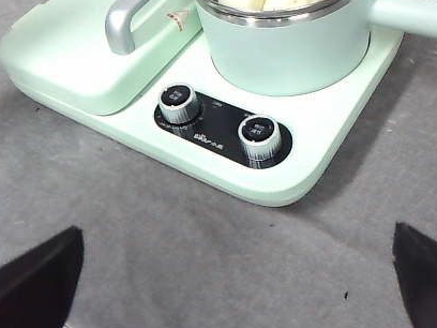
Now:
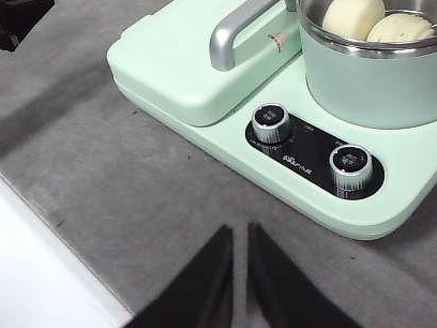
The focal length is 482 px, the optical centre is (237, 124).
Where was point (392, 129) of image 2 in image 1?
[297, 95]
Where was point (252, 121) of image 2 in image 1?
[159, 104]
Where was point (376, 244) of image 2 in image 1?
[292, 208]
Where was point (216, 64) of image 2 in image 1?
[116, 49]
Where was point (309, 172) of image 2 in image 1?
[220, 147]
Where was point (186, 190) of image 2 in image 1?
[101, 182]
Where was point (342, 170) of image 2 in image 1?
[252, 142]
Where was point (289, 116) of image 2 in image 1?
[196, 94]
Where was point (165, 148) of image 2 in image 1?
[74, 142]
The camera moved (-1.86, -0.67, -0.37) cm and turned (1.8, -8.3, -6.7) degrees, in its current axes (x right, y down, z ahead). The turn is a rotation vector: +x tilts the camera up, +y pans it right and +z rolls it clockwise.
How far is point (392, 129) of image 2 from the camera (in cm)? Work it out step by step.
Match in image 1: (297, 95)
Lens distortion: small
Without the rotation = (297, 95) rotated by (-1.8, 8.3, 6.7) degrees = (372, 121)
Parallax in x = 372 - 392 = -20 px
Pixels from centre = 372 - 237 = 135 px
Depth = (focal length · move right - pixels from centre · move ahead) / parallax = (482 · (-1.86) - 135 · (-0.37)) / (-20) = (-896.52 - (-49.95)) / (-20) = -846.57 / (-20) = 42.3 cm
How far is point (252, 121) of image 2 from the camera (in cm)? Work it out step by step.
Match in image 1: (159, 104)
Lens distortion: small
Without the rotation = (159, 104) rotated by (-1.8, 8.3, 6.7) degrees = (231, 115)
Parallax in x = 231 - 252 = -21 px
Pixels from centre = 231 - 237 = -6 px
Depth = (focal length · move right - pixels from centre · move ahead) / parallax = (482 · (-1.86) - (-6) · (-0.37)) / (-21) = (-896.52 - 2.22) / (-21) = -898.74 / (-21) = 42.8 cm
